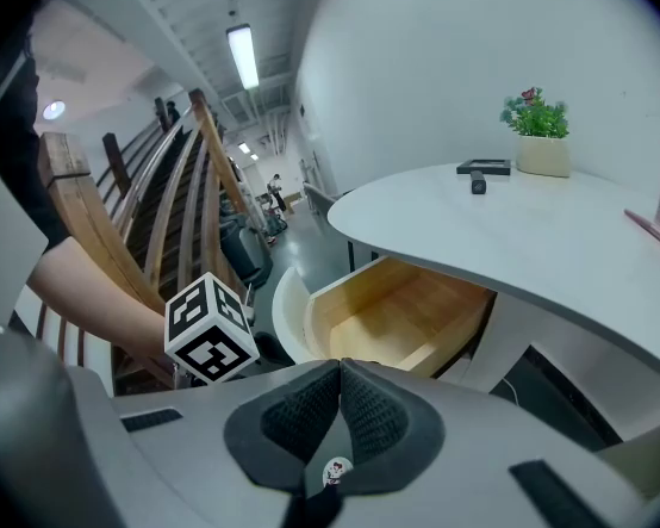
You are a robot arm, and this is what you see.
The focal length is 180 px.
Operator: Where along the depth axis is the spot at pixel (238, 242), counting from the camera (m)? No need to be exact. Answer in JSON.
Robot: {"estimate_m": 1.73}
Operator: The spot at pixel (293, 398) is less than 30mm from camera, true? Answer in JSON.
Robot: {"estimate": false}
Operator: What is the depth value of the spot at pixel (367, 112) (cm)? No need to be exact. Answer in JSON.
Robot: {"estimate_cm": 103}
